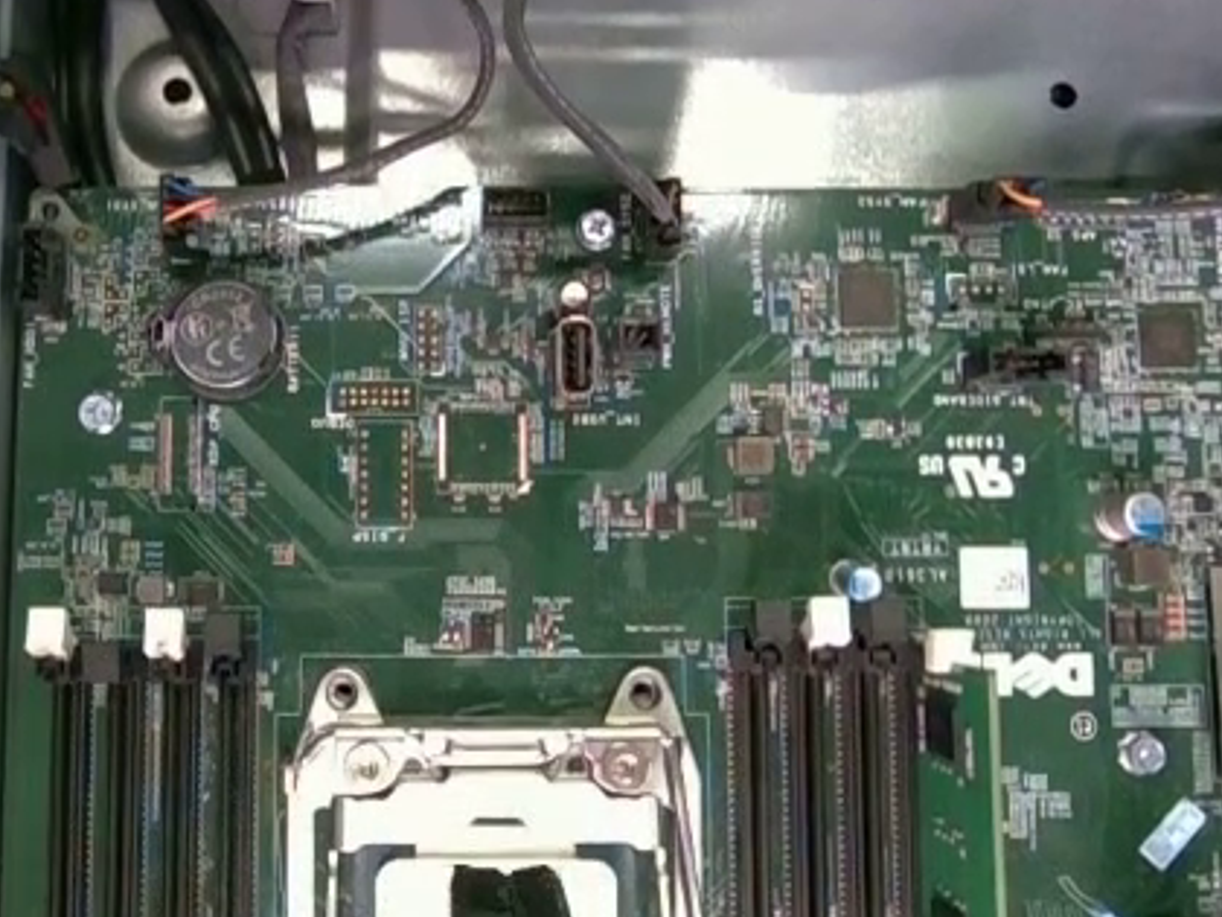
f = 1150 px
Question: Can the hand, opened 0.033 meters, get around the round coin battery?
Answer: yep

Question: Depth reading at the socket?
Answer: approx. 0.207 meters

Question: In this picture, how far from the camera is the green board?
Answer: approx. 0.217 meters

